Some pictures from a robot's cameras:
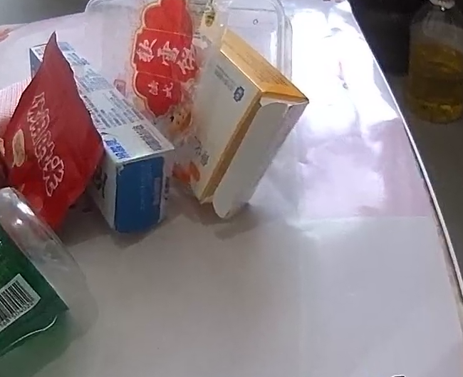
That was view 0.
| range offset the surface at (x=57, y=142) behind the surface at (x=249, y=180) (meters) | 0.035 |
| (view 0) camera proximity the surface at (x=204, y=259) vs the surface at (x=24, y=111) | surface at (x=204, y=259) |
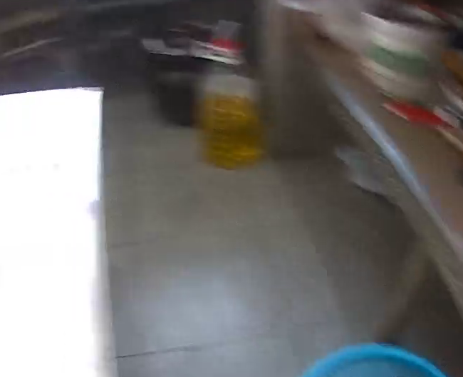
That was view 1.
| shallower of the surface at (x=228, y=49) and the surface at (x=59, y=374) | surface at (x=59, y=374) |
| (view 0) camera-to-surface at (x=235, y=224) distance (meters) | 0.242 |
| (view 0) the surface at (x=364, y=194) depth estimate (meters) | 0.242 |
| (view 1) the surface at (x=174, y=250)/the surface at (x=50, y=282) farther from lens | surface at (x=174, y=250) |
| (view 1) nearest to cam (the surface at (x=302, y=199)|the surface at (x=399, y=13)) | surface at (x=399, y=13) |
